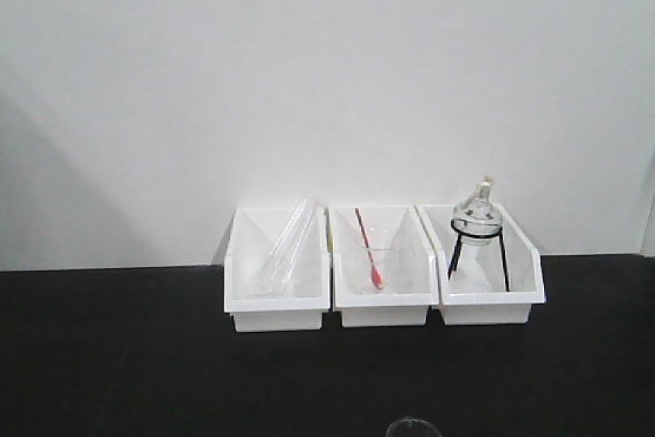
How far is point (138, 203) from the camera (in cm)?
101.4
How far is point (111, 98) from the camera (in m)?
0.94
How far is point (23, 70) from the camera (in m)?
0.91
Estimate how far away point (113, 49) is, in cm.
91.1
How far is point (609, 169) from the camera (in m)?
1.05
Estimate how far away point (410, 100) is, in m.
0.96
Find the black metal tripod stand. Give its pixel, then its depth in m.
(454, 259), 1.053 m
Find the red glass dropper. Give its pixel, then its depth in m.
(375, 274), 0.985 m
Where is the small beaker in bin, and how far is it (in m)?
(378, 262), 0.994 m
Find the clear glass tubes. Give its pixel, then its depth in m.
(282, 243), 1.030 m
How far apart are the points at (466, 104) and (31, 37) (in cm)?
69.6
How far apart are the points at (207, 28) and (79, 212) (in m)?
0.39
